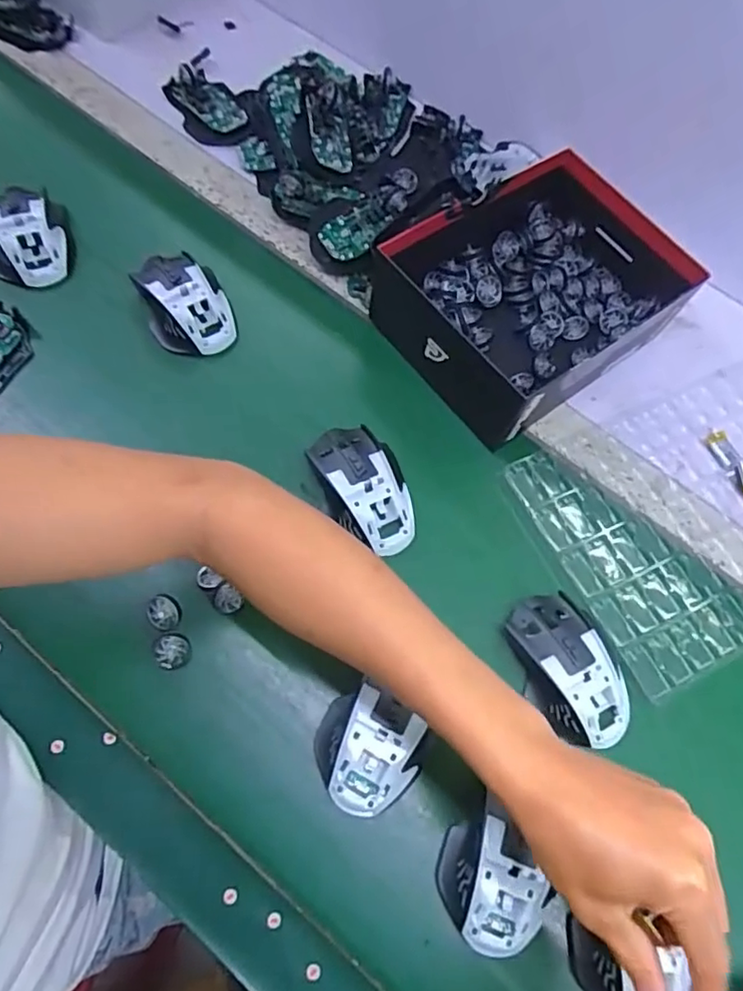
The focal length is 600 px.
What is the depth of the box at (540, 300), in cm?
55.3
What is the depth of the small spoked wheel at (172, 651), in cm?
43.2
